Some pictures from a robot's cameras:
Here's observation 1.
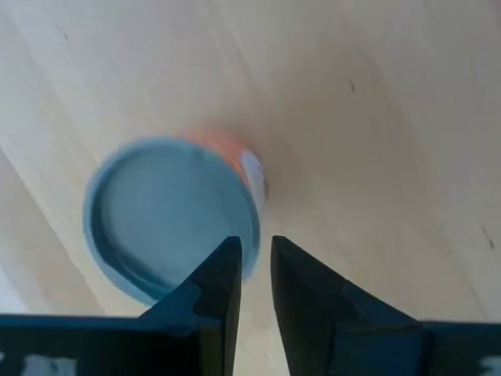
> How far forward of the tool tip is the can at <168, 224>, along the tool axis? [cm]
1.6cm
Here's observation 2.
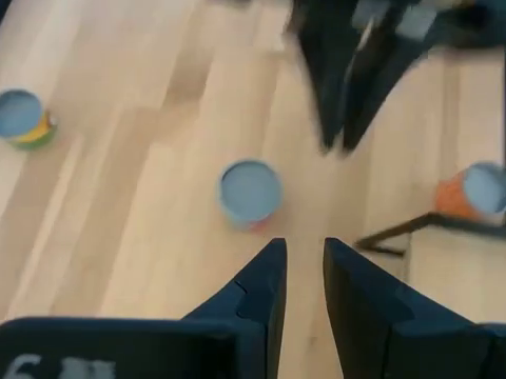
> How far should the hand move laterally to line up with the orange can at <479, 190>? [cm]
23.1cm right
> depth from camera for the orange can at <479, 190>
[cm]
39.4cm
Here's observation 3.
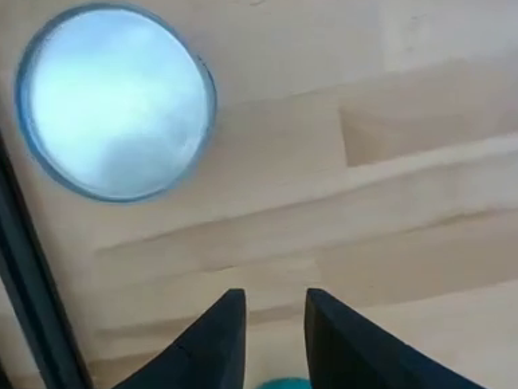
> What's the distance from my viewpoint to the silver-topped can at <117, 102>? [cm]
15.0cm
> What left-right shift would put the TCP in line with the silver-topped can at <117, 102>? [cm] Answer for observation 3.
5.0cm left
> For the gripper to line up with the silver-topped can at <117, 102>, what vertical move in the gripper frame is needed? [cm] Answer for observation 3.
4.6cm up
